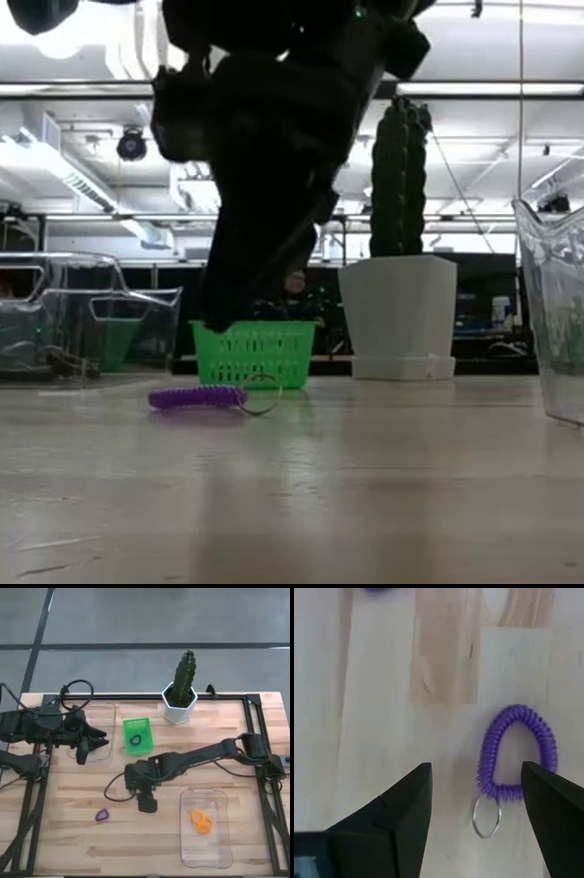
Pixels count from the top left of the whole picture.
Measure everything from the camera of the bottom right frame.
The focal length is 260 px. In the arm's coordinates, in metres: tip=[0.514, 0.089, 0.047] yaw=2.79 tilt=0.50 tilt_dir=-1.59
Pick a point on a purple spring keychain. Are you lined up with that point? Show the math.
Purple spring keychain: pixel (517, 756)
Where the gripper would land: (489, 771)
Offset right in the picture ≈ 0.017 m
Offset up in the picture ≈ 0.009 m
Picture right, in the arm's axes = (cos(yaw), sin(yaw)) = (cos(2.79), sin(2.79)) = (-0.939, 0.344)
Picture up, in the arm's axes = (-sin(yaw), cos(yaw)) = (-0.344, -0.939)
Move = offset right * picture right + offset up * picture up = 0.017 * (-0.939, 0.344) + 0.009 * (-0.344, -0.939) = (-0.019, -0.003) m
New position = tip + move = (0.514, 0.089) + (-0.019, -0.003) = (0.495, 0.086) m
Distance to move = sqrt((-0.019)^2 + (-0.003)^2) = 0.019 m
Lined up (within 0.02 m)? 0.019 < 0.02, so yes
